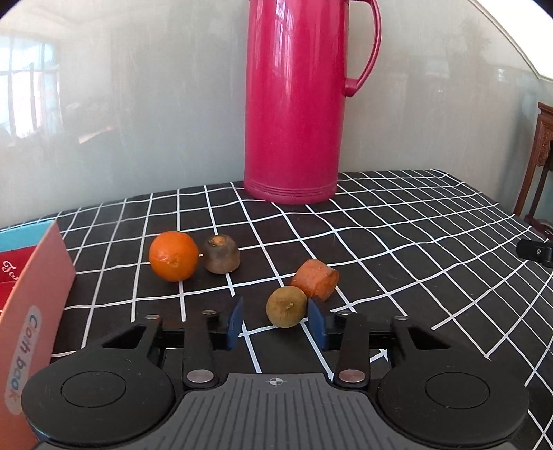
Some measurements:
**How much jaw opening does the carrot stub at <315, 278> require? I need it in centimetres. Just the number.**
3

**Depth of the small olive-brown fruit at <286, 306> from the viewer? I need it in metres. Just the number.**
0.15

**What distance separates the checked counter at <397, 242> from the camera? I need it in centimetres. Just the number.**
26

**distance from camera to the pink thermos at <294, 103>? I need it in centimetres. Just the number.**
26

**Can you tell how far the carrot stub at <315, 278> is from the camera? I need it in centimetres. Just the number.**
17

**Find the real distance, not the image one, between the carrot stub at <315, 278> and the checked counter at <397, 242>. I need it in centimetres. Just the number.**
14

